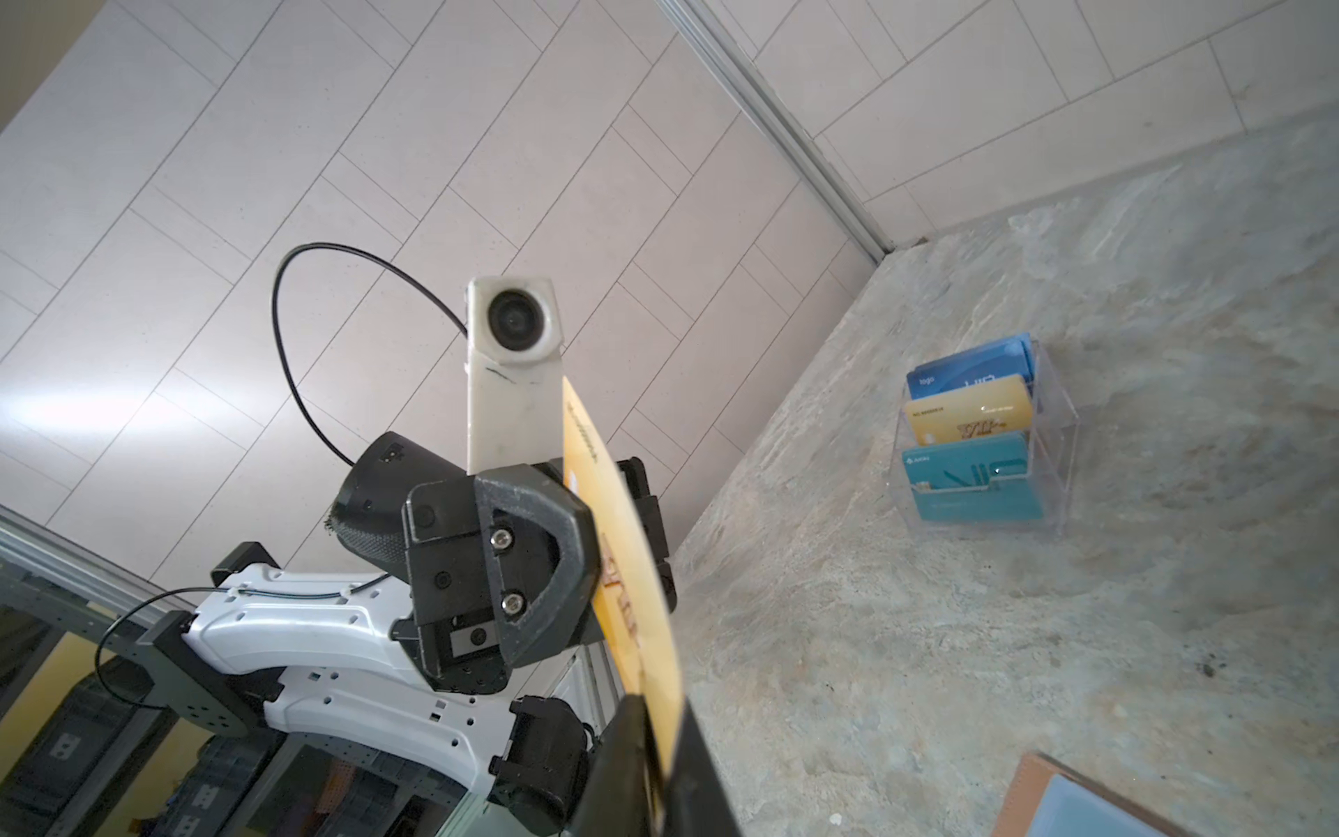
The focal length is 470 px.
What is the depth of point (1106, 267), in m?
0.408
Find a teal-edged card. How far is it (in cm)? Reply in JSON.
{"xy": [969, 478], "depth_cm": 35.1}
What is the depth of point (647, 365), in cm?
74.5
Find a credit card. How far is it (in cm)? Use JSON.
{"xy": [987, 408], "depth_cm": 34.9}
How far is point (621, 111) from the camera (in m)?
0.675
